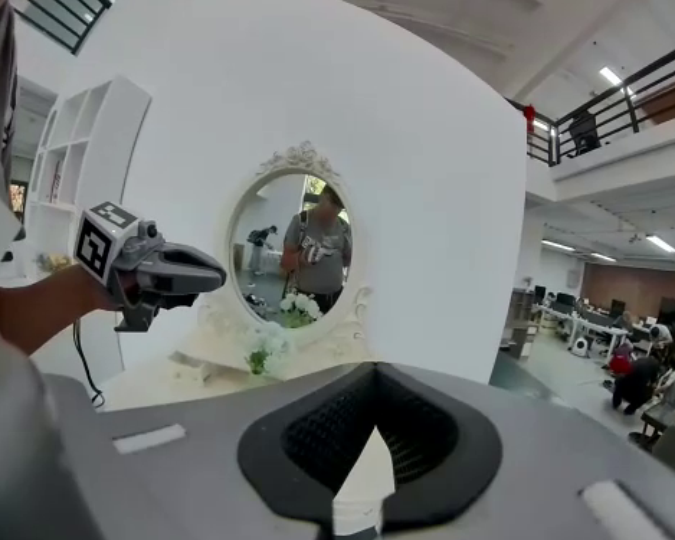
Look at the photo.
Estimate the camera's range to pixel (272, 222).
about 0.796 metres
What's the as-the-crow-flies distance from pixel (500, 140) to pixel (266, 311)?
about 1.208 metres
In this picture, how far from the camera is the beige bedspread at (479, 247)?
beige bedspread not found
